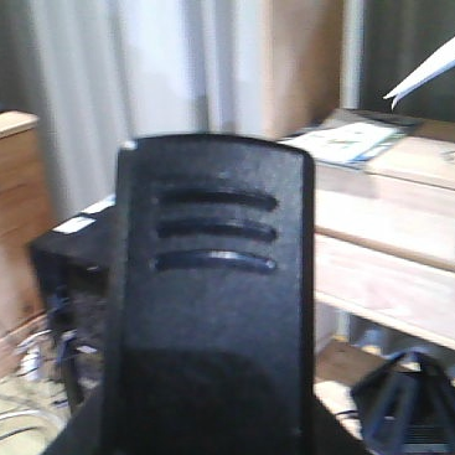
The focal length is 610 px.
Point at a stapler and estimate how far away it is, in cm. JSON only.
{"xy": [210, 311], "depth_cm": 10.0}
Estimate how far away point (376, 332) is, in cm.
166.4
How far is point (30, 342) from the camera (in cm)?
187.3
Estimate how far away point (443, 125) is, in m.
1.259
